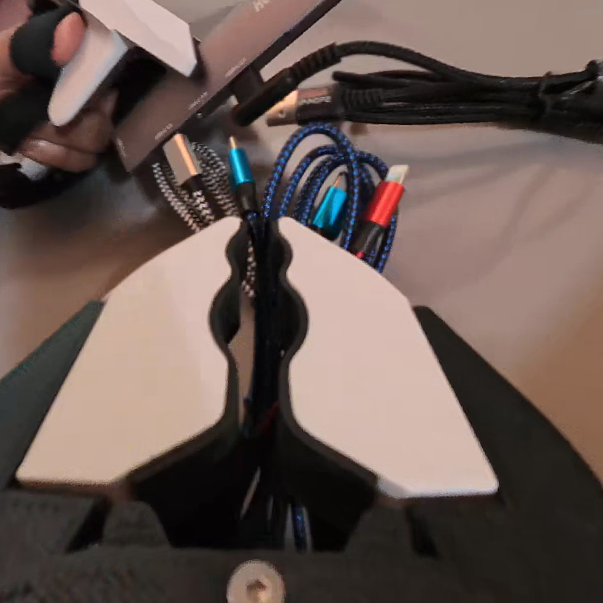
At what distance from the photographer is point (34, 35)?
0.176 metres

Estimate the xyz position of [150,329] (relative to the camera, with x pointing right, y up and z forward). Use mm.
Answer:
(-28, -5, 88)

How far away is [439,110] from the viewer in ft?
0.590

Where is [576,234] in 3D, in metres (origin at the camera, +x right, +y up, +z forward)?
(0.089, 0.024, 0.170)

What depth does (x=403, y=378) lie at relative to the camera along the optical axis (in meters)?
0.084

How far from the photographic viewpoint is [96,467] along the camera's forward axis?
6.7 centimetres

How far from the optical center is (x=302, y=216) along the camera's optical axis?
15.5 cm

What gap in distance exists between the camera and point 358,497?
0.072 metres

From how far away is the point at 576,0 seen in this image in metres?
0.202

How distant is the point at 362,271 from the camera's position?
0.354ft

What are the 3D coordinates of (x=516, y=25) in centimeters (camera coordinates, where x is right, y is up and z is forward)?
(9.0, 11.8, 20.7)

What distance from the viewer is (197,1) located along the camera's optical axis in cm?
28.9
